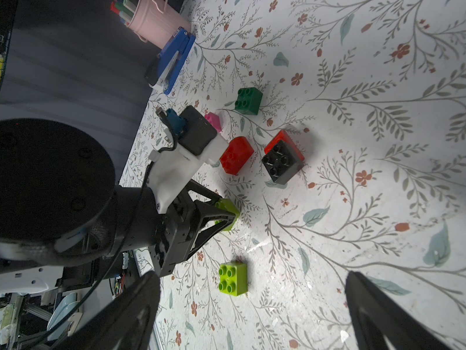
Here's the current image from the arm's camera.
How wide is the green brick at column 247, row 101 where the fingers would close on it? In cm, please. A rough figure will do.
Close to 4 cm.

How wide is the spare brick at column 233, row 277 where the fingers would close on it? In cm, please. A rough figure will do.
Close to 4 cm.

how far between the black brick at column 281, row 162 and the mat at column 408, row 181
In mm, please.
Estimated: 109 mm.

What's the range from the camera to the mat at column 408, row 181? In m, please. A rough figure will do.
It's roughly 0.16 m from the lens.

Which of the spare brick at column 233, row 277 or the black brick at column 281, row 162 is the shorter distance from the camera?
the black brick

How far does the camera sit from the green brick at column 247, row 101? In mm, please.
It's about 280 mm away.

